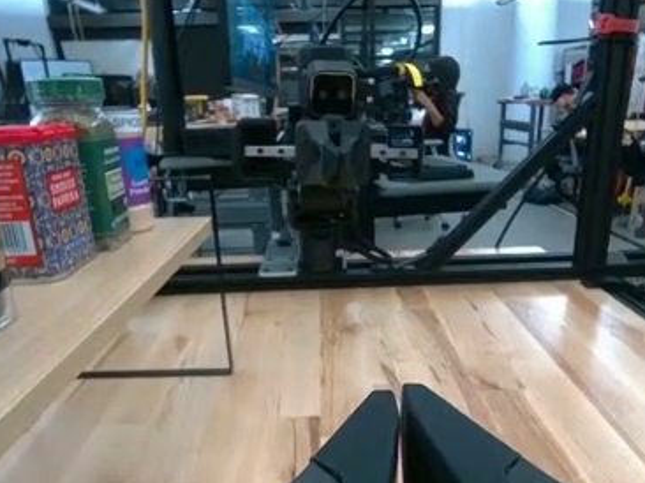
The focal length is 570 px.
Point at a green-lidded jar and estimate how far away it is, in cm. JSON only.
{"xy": [67, 97], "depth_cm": 36.0}
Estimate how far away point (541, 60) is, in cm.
481.8
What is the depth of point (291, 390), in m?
0.519
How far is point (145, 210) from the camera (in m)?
0.458
